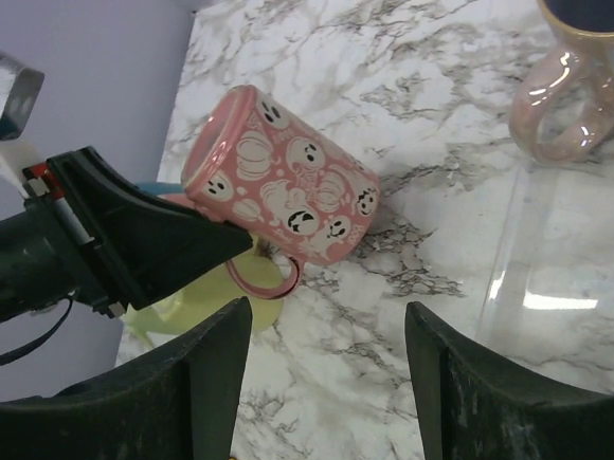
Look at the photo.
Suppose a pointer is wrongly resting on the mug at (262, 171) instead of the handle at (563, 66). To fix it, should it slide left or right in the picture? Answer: right
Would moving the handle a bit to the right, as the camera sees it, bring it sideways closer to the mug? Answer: no
